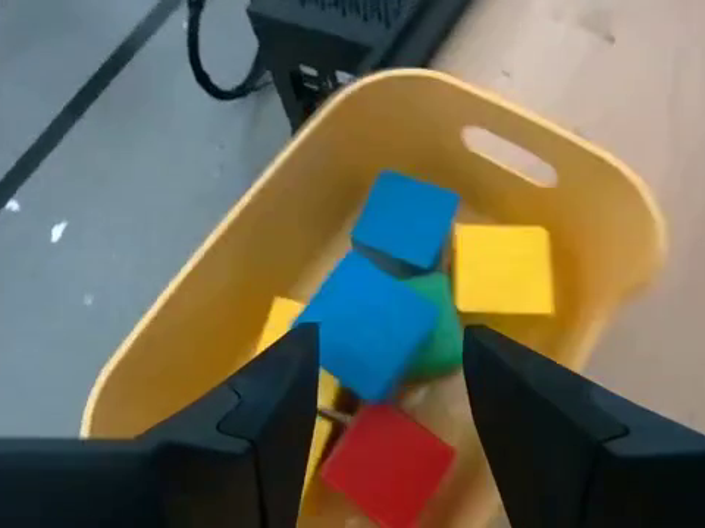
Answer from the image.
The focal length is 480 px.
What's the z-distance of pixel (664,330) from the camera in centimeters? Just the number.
16.7
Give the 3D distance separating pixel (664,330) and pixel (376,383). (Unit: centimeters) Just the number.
11.7
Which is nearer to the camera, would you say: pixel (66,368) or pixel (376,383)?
pixel (376,383)
